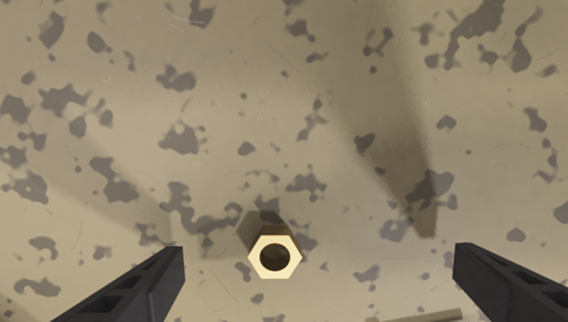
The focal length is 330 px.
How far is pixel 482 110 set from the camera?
111 millimetres

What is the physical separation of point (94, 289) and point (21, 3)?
10.0 centimetres

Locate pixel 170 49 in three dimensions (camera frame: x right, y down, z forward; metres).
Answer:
(-0.036, -0.035, 0.106)

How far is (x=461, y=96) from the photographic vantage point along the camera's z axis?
110 millimetres

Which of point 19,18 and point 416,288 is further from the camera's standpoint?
point 416,288

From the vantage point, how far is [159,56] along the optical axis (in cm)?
10.6

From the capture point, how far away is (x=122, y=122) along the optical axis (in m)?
0.111

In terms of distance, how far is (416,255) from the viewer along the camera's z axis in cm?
12.3

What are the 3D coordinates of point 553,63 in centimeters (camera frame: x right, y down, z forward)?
(8.8, -3.2, 10.8)

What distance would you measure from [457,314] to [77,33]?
0.168 meters

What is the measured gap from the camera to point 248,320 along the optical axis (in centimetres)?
12.8

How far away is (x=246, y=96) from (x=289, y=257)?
5.7 centimetres

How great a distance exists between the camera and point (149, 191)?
0.116 meters

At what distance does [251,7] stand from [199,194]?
6.4 cm

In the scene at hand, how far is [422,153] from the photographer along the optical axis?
114 mm

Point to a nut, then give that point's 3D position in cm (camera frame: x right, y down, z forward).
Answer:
(270,264), at (-0.5, 3.7, 11.8)
